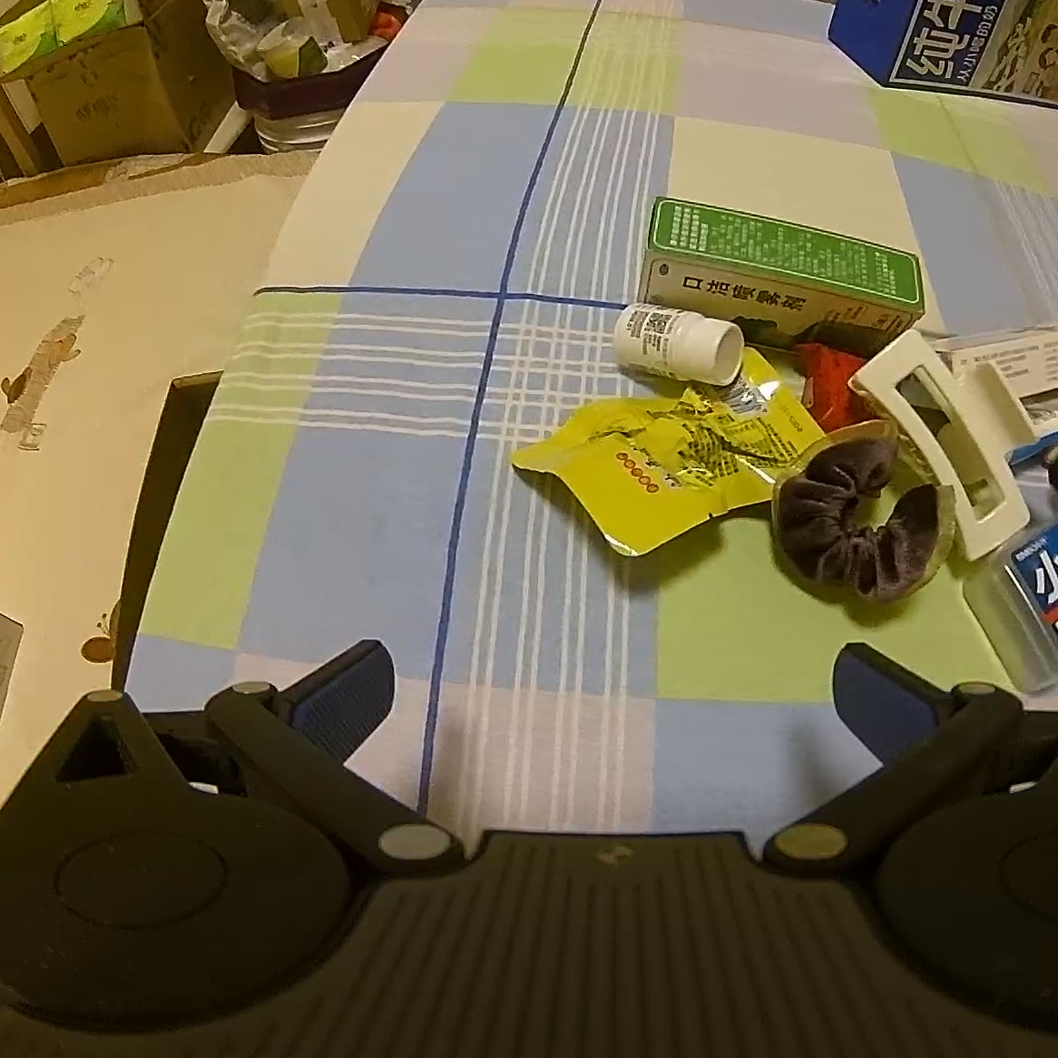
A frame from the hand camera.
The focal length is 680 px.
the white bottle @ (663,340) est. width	2.6 cm
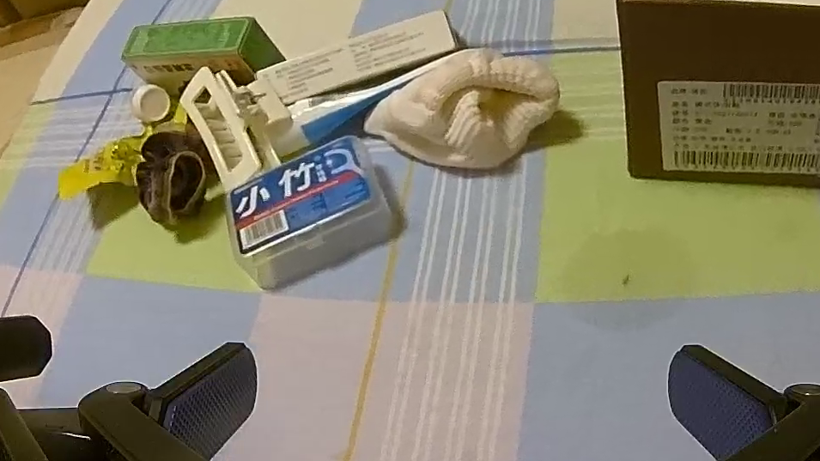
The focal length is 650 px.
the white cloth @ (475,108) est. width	9.0 cm
